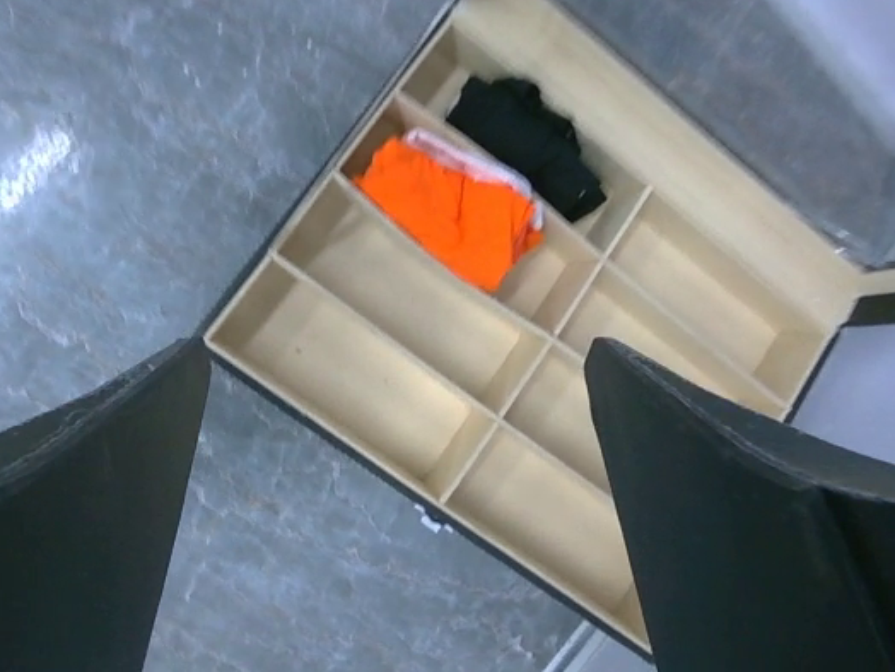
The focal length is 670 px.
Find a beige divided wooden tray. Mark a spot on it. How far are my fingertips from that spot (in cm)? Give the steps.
Where the fingertips would meet: at (398, 357), depth ~ 14.9 cm
Beige divided wooden tray: at (450, 382), depth ~ 39.8 cm
Ahead = object depth - fingertip depth = 39.8 - 14.9 = 24.9 cm
Right of the fingertips ~ 2.8 cm
Down from the fingertips ~ 5.0 cm
Total distance = sqrt(ahead**2 + right**2 + down**2) = sqrt(24.9**2 + 2.8**2 + 5.0**2) = 25.6 cm
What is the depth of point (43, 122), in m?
0.388
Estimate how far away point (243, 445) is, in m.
0.403
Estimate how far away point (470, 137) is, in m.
0.402
